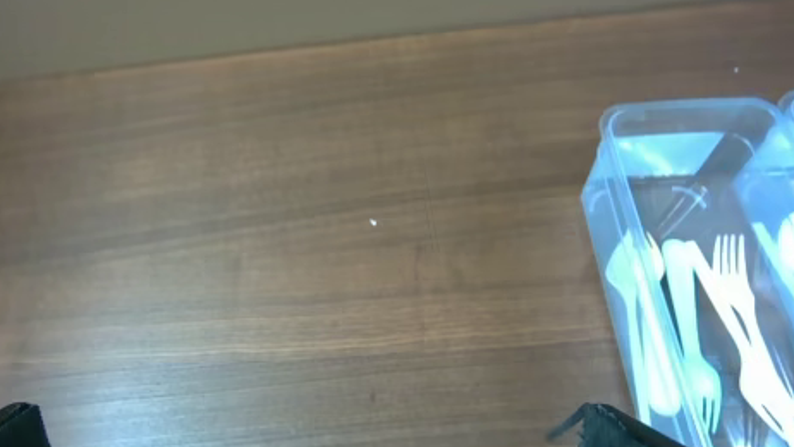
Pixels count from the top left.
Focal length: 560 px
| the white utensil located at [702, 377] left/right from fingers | right by 29.3cm |
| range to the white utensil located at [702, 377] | 41.8cm |
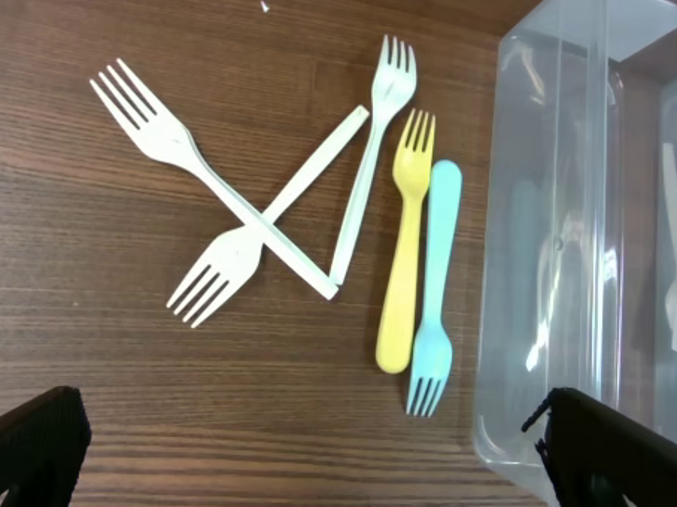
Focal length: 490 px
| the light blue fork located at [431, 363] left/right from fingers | right by 6.7cm |
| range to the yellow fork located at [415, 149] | 30.6cm |
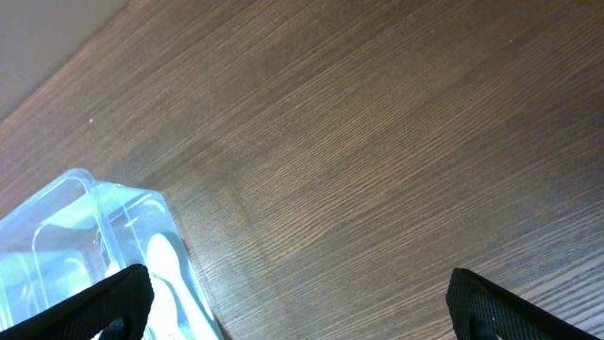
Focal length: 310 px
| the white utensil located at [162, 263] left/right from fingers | left by 14.7cm |
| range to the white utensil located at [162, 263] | 32.6cm |
